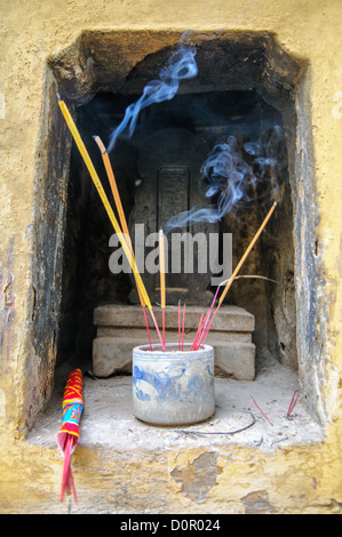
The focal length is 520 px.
Q1. Let's figure out how wide the blue and white pot is.
Options: 16.3 centimeters | 11.5 centimeters
A1. 11.5 centimeters

Q2. At what distance from the camera does the red paper bundle appear?
Options: 43.3 centimeters | 112.8 centimeters | 69.9 centimeters
A2. 69.9 centimeters

Q3. Now find how far the burning incense stick at x=106, y=206 is from the red paper bundle at x=70, y=426.
Options: 14.7 centimeters | 21.0 centimeters | 30.1 centimeters | 43.0 centimeters
A3. 30.1 centimeters

Q4. What size is the burning incense stick at x=106, y=206 along its longest edge?
Options: 69.8 centimeters | 34.2 centimeters | 142.5 centimeters | 290.9 centimeters
A4. 34.2 centimeters

Q5. Let me know the depth of the burning incense stick at x=106, y=206.
Options: 70.6 centimeters | 47.1 centimeters | 106.0 centimeters
A5. 70.6 centimeters

